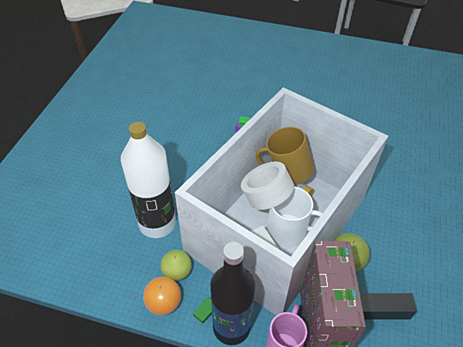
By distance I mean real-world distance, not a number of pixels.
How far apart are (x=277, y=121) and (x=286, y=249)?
0.984ft

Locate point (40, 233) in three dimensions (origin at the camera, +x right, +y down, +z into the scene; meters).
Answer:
(-0.440, 0.138, 1.043)

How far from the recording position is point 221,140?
1.24 meters

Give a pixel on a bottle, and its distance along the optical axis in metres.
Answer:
[232, 297], 0.732 metres

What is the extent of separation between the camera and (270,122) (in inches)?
40.98

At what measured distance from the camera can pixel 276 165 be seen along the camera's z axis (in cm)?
98.5

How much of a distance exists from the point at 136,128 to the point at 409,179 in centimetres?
71.7

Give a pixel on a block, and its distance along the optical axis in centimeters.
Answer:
[388,306], 89.6 centimeters

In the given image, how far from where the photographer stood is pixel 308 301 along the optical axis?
0.85m

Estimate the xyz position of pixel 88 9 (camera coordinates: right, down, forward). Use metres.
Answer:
(-0.707, -0.811, 2.236)

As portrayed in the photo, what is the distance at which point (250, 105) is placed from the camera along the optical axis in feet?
4.36

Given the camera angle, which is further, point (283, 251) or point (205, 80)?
point (205, 80)

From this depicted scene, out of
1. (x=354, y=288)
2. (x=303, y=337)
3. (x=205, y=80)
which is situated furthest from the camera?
(x=205, y=80)

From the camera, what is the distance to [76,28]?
7.381 ft

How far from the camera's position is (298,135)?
3.420 ft

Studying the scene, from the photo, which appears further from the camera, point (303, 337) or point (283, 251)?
point (283, 251)

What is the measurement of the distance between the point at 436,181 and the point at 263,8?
7.547 ft

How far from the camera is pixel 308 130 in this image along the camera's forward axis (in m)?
1.06

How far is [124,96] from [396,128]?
0.79 m
